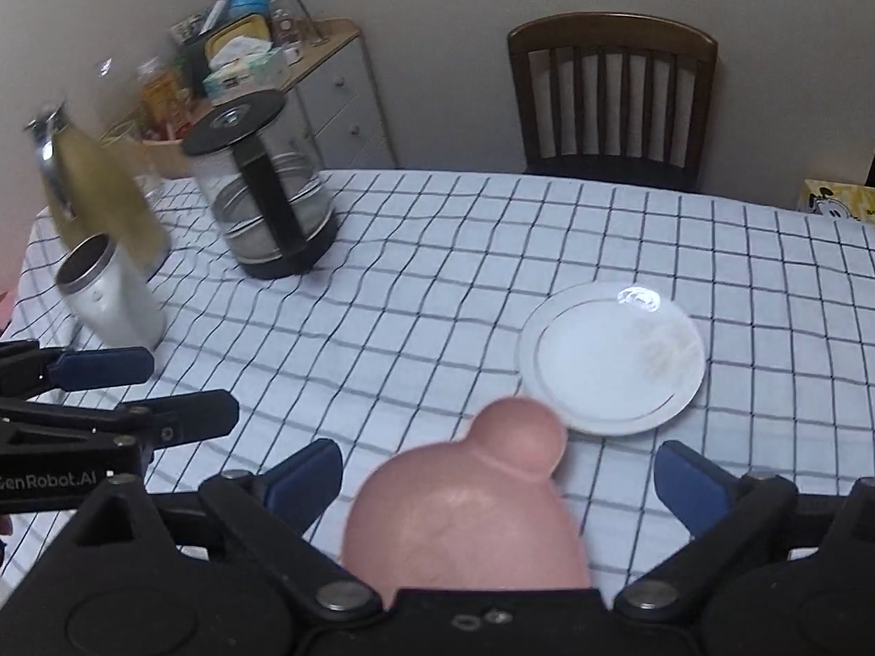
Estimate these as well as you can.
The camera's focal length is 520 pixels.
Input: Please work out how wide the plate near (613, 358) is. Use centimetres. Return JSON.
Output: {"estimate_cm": 16.1}
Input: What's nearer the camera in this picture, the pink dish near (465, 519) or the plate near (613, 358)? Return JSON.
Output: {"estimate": "pink dish"}
